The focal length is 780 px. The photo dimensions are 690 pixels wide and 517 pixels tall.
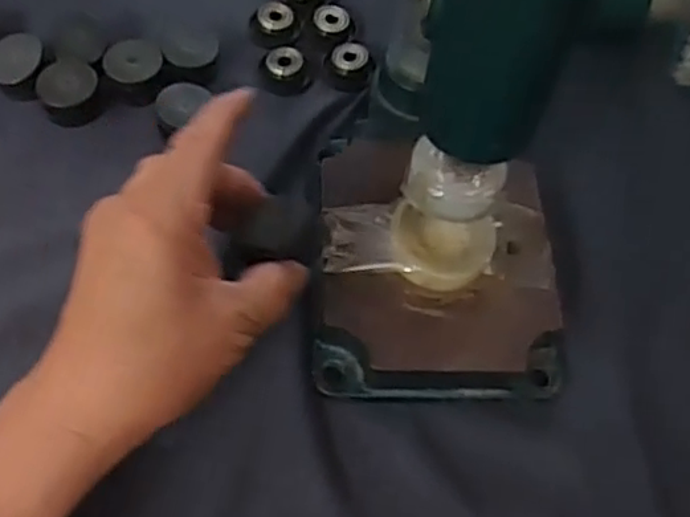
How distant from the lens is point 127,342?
26.3 cm

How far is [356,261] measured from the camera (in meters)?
0.36

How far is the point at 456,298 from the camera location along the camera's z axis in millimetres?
361

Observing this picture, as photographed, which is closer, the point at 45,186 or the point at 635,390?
the point at 635,390

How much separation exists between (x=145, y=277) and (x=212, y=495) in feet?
0.38

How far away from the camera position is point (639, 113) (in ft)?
1.46

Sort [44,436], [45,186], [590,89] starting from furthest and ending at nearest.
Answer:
1. [590,89]
2. [45,186]
3. [44,436]

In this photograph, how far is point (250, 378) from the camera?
0.35 meters

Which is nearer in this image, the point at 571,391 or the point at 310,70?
the point at 571,391

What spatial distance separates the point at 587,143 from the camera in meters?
0.44

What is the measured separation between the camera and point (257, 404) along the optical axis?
1.149ft

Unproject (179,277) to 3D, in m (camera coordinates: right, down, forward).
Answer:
(-0.058, 0.007, 0.270)

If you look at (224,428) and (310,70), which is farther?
(310,70)

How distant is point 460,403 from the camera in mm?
366

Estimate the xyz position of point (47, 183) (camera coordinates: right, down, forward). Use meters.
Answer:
(-0.157, -0.039, 0.406)

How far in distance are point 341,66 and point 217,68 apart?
74mm

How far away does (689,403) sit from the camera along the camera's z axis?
1.201ft

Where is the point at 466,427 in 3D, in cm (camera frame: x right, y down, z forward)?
(5.5, 7.7, 36.0)

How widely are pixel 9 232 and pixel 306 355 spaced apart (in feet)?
0.54

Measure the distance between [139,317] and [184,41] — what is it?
0.781ft

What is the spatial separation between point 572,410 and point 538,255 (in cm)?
7.3

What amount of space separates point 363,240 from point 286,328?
0.179 ft

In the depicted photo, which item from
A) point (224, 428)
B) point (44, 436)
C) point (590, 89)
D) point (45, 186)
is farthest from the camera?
point (590, 89)
